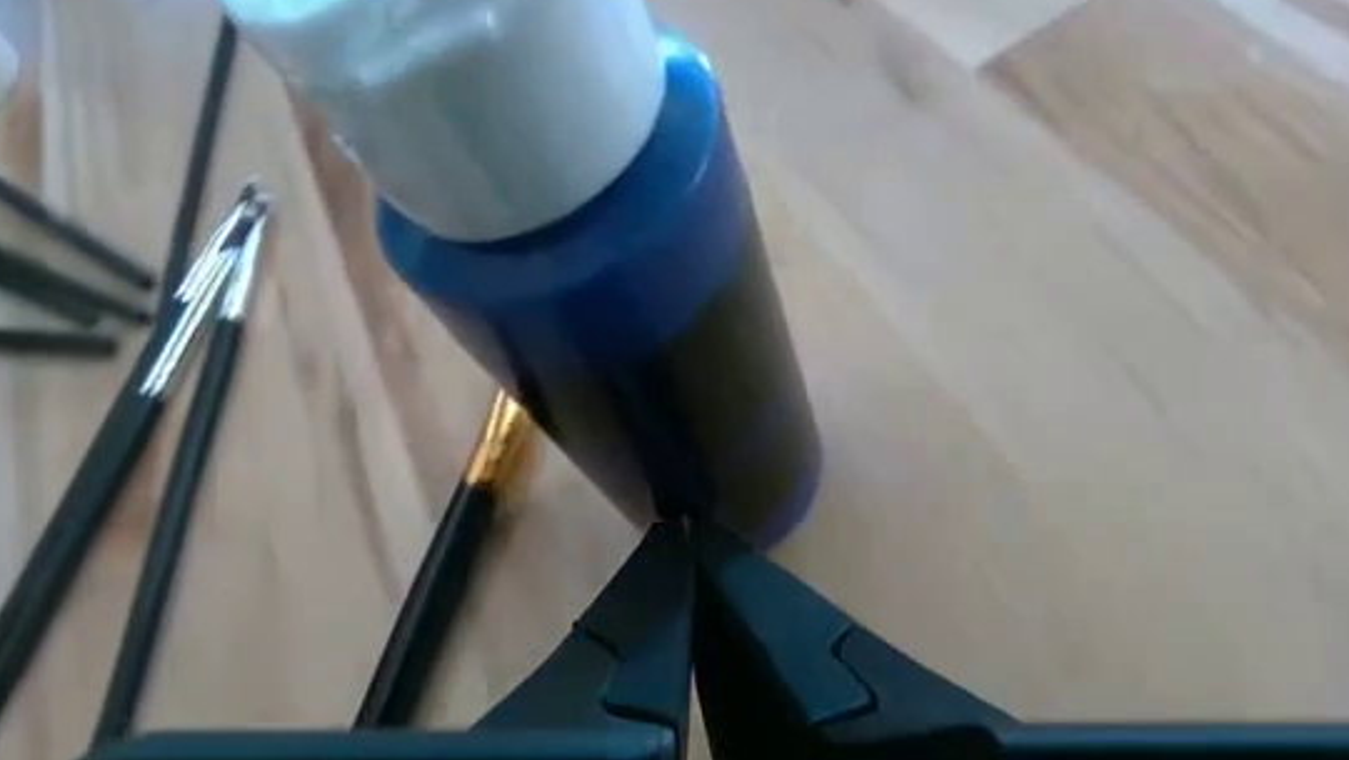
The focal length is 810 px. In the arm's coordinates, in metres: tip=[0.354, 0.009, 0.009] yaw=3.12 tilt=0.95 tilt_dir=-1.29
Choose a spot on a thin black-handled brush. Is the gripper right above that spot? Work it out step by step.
Thin black-handled brush: pixel (498, 471)
Going straight down, the gripper lands at: (701, 550)
Error right in the picture ≈ -0.041 m
Error up in the picture ≈ 0.025 m
Picture right, in the arm's axes = (cos(yaw), sin(yaw)) = (cos(3.12), sin(3.12)) = (-1.000, 0.022)
Picture up, in the arm's axes = (-sin(yaw), cos(yaw)) = (-0.022, -1.000)
Move = error right × picture right + error up × picture up = -0.041 × (-1.000, 0.022) + 0.025 × (-0.022, -1.000) = (0.040, -0.026) m
Target = tip + move = (0.354, 0.009) + (0.040, -0.026) = (0.394, -0.017) m
Distance to move = √(0.040² + (-0.026)²) = 0.048 m
Lined up (within 0.02 m)? 0.048 ≥ 0.02, so no
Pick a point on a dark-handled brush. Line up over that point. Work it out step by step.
Dark-handled brush: pixel (21, 201)
Going straight down, the gripper lands at: (701, 550)
Error right in the picture ≈ -0.212 m
Error up in the picture ≈ 0.143 m
Picture right, in the arm's axes = (cos(yaw), sin(yaw)) = (cos(3.12), sin(3.12)) = (-1.000, 0.022)
Picture up, in the arm's axes = (-sin(yaw), cos(yaw)) = (-0.022, -1.000)
Move = error right × picture right + error up × picture up = -0.212 × (-1.000, 0.022) + 0.143 × (-0.022, -1.000) = (0.209, -0.148) m
Target = tip + move = (0.354, 0.009) + (0.209, -0.148) = (0.563, -0.139) m
Distance to move = √(0.209² + (-0.148)²) = 0.256 m
Lined up before moving (within 0.02 m)? 0.256 ≥ 0.02, so no
